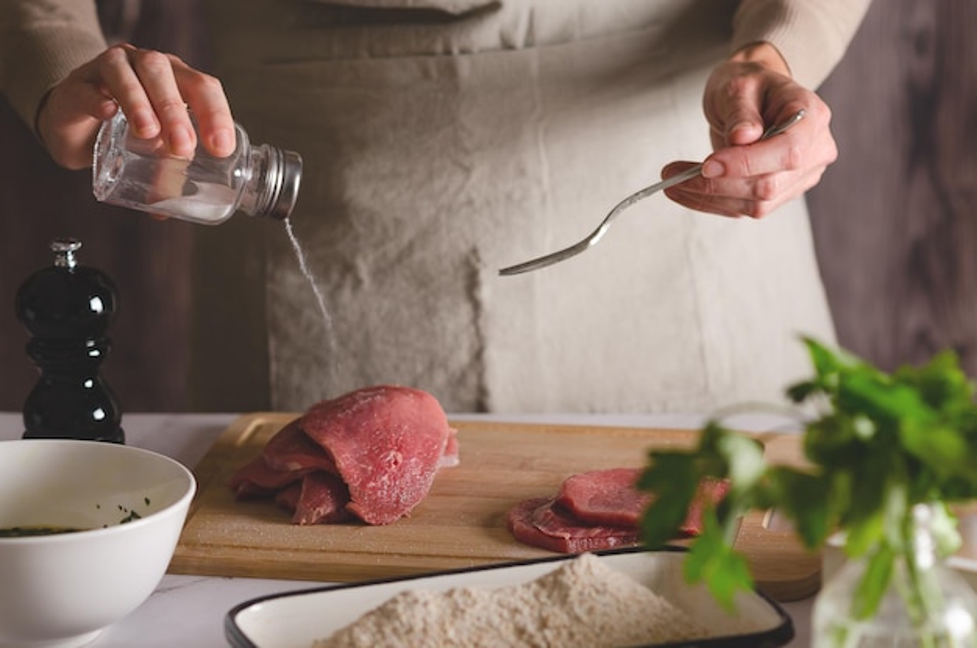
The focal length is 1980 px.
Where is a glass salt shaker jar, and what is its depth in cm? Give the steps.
Pixel: (194, 177)
Edges: (92, 166), (297, 188)
Span in pixels = sqrt((297 - 92)^2 + (188 - 166)^2) = 206 px
Actual span: about 10.8 cm
Depth = focal length * actual span / span in pixels = 1980 * 10.8 / 206 = 103.8 cm
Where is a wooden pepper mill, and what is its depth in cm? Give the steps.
Pixel: (69, 350)
Edges: (61, 239), (75, 437)
Span in pixels = sqrt((75 - 61)^2 + (437 - 239)^2) = 198 px
Actual span: about 10.4 cm
Depth = focal length * actual span / span in pixels = 1980 * 10.4 / 198 = 104.0 cm
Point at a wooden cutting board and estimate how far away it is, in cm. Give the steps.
Pixel: (447, 508)
Edges: (189, 517), (798, 456)
Span in pixels = sqrt((798 - 189)^2 + (517 - 456)^2) = 612 px
Actual span: about 31.1 cm
Depth = focal length * actual span / span in pixels = 1980 * 31.1 / 612 = 100.6 cm
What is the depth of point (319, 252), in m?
1.264
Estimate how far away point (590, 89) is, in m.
1.264
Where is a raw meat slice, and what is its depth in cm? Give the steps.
Pixel: (381, 447)
Edges: (345, 395), (420, 500)
Span in pixels = sqrt((420 - 345)^2 + (500 - 395)^2) = 129 px
Actual span: about 6.7 cm
Depth = focal length * actual span / span in pixels = 1980 * 6.7 / 129 = 102.8 cm
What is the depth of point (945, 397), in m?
0.719
